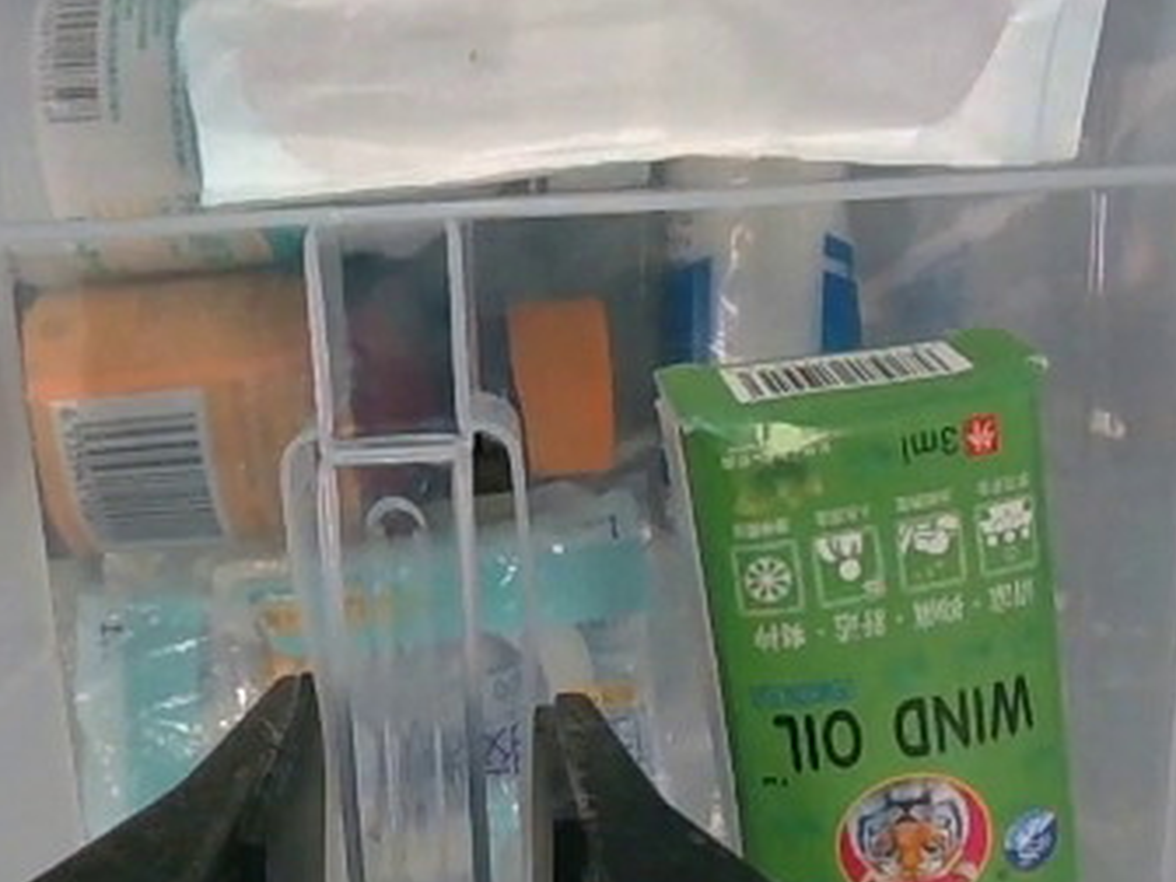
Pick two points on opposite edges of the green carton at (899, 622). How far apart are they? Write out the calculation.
True span ≈ 3.2 cm
Opposite edges: (712, 636), (1054, 611)
Span in pixels = sqrt((1054 - 712)^2 + (636 - 611)^2) = 343 px
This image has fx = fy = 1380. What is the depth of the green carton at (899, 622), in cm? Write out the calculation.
Distance = focal length * true span / span in pixels = 1380 * 3.2 / 343 = 12.9 cm
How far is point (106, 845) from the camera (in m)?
0.097
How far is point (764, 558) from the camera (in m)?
0.126
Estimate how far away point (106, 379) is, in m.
0.197
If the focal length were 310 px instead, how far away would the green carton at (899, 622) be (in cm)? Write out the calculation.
Distance = focal length * true span / span in pixels = 310 * 3.2 / 343 = 2.9 cm
